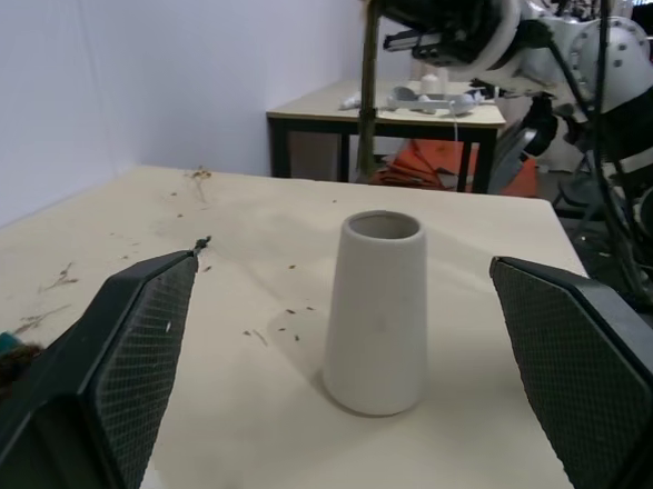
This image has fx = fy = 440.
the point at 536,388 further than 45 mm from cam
Yes.
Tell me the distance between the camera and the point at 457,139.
1145 mm.
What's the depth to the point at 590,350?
69 mm.
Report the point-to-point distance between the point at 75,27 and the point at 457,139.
877 mm.
